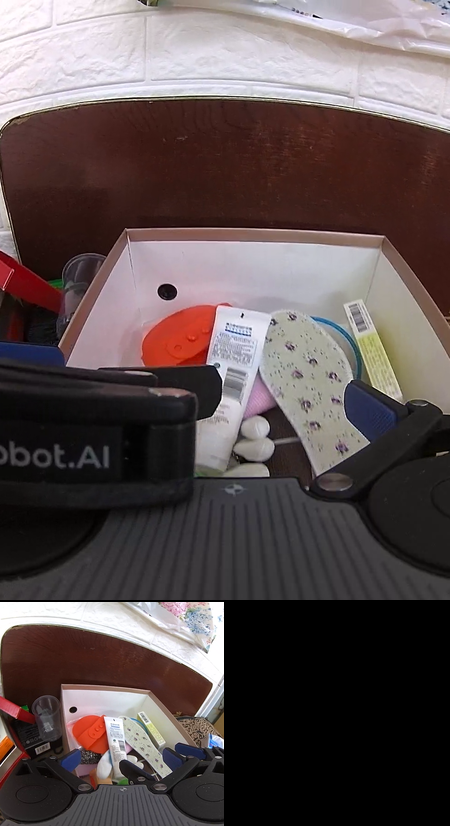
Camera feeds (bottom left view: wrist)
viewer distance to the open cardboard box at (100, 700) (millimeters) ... 340
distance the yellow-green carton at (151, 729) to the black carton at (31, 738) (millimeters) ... 295
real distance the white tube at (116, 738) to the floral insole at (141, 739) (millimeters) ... 73
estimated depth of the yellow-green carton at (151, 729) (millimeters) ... 333
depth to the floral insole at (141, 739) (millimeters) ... 299
